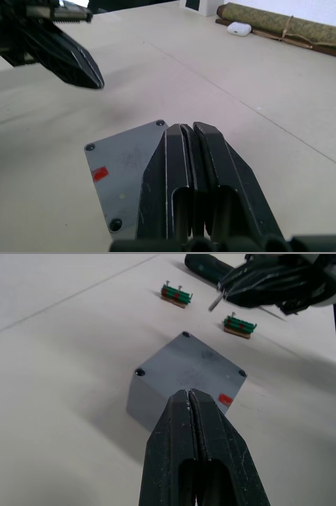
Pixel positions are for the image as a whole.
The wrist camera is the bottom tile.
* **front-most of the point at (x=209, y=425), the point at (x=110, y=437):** the point at (x=209, y=425)
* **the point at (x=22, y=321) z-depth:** 23.4 centimeters
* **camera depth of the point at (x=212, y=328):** 32.2 centimeters
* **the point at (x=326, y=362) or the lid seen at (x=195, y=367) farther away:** the point at (x=326, y=362)
